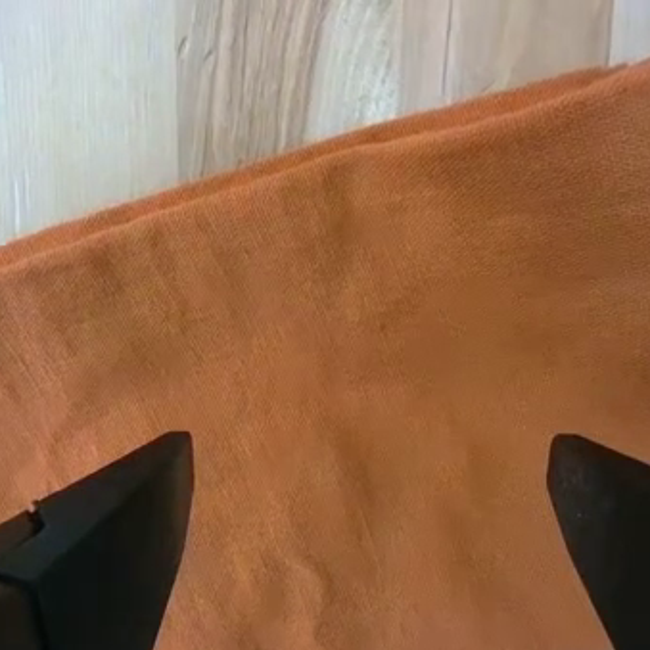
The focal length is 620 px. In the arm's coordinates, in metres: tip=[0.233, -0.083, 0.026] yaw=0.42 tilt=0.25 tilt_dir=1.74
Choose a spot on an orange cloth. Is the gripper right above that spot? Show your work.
Orange cloth: pixel (447, 288)
Where the gripper would land: (361, 433)
Gap right in the image ≈ 0.015 m
Gap up in the image ≈ 0.029 m
Image right, in the arm's axes = (cos(yaw), sin(yaw)) = (cos(0.42), sin(0.42)) = (0.913, 0.408)
Image up, in the arm's axes = (-sin(yaw), cos(yaw)) = (-0.408, 0.913)
Move = gap right * image right + gap up * image up = 0.015 * (0.913, 0.408) + 0.029 * (-0.408, 0.913) = (0.002, 0.033) m
Goal = tip + move = (0.233, -0.083) + (0.002, 0.033) = (0.235, -0.050) m
Length of the move = sqrt(0.002^2 + 0.033^2) = 0.033 m
Lined up (within 0.02 m)? 0.033 >= 0.02, so no
